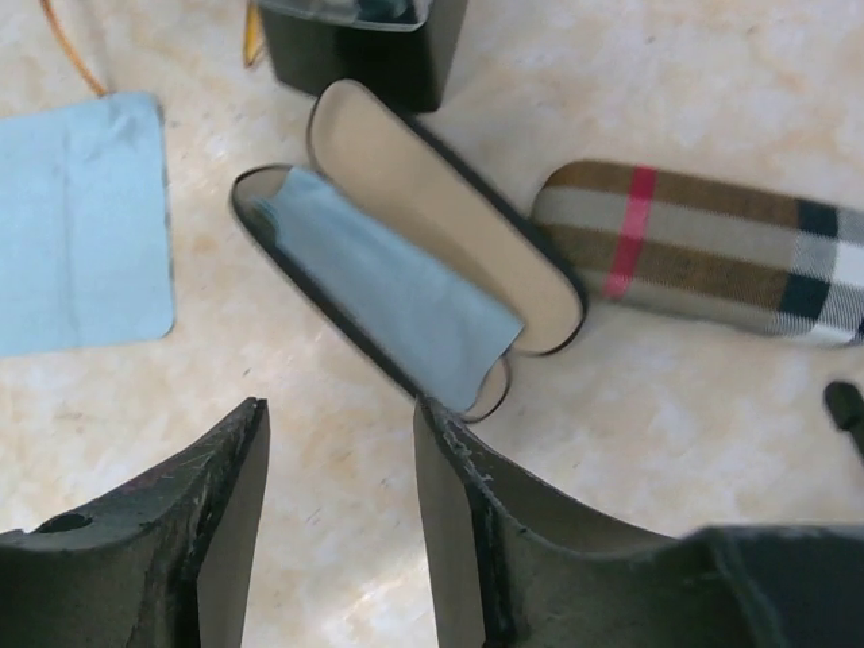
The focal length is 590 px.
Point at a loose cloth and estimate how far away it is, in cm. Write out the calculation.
Location: (61, 223)
Edges: (53, 109), (66, 347)
Size in pixels = sqrt((66 - 53)**2 + (347 - 109)**2) = 238 px
True size ~ 13.8 cm
Distance from the camera = focal length * true size / size in pixels = 590 * 13.8 / 238 = 34.2 cm
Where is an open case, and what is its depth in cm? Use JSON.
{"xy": [432, 204], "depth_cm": 27.8}
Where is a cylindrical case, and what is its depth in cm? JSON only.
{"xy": [729, 255], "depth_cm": 24.4}
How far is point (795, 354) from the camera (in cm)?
27.3
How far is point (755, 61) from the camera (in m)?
0.284
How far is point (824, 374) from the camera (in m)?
0.271
